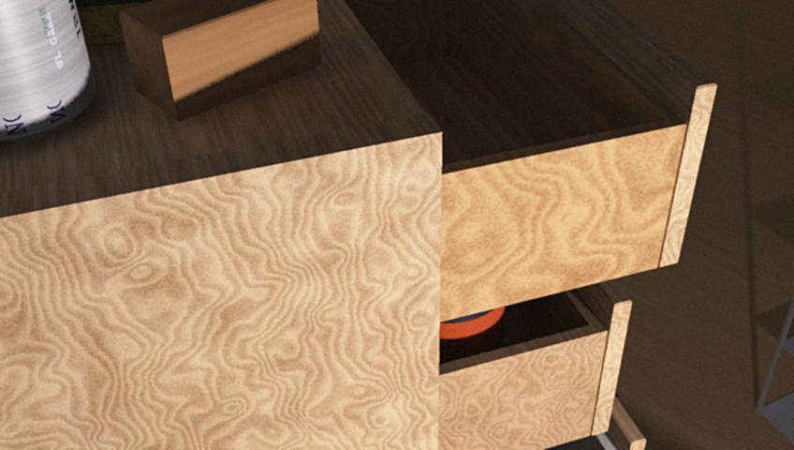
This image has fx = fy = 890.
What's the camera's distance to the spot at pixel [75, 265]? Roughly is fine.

36 centimeters

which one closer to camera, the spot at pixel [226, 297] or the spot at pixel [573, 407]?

The spot at pixel [226, 297]

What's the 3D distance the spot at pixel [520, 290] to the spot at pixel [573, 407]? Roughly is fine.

12 centimeters

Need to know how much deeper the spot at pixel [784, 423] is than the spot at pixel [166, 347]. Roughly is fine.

158 centimeters

